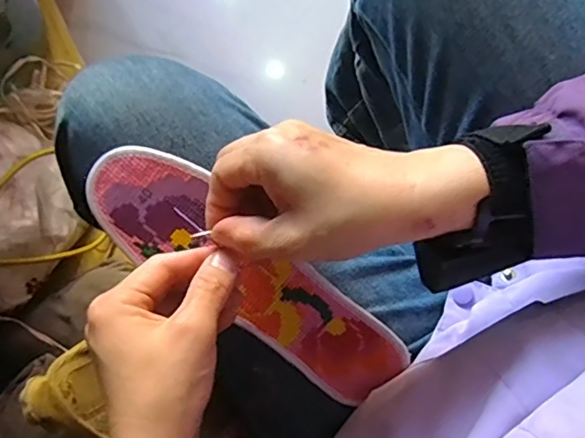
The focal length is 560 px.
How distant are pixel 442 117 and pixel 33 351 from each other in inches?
21.76

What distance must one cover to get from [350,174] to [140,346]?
0.435 feet

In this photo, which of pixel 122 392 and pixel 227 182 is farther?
pixel 227 182

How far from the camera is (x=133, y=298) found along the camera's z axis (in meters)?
0.297

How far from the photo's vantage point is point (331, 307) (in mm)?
365

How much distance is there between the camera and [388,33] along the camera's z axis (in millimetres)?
432

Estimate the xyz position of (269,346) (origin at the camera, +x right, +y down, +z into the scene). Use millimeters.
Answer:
(-15, 83, 369)

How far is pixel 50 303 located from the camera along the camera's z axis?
0.713 meters

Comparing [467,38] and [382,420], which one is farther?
[467,38]

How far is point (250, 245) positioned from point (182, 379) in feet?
0.252

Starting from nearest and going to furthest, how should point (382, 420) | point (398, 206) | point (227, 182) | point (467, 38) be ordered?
1. point (398, 206)
2. point (227, 182)
3. point (382, 420)
4. point (467, 38)

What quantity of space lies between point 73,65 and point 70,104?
501 millimetres

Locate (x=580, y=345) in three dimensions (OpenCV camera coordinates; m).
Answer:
(0.147, 0.065, 0.291)

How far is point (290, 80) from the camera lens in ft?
3.075

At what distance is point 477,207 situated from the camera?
273 millimetres

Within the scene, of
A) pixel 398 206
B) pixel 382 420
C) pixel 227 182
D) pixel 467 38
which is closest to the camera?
pixel 398 206

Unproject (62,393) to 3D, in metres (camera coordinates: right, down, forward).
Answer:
(-0.152, 0.115, 0.371)

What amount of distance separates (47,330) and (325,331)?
0.469m

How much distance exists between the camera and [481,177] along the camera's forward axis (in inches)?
10.56

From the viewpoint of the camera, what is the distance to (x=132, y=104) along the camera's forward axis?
35.0 cm

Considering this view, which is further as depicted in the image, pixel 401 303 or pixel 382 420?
pixel 401 303

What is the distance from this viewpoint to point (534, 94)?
1.249 ft

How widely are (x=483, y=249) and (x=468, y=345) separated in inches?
2.49
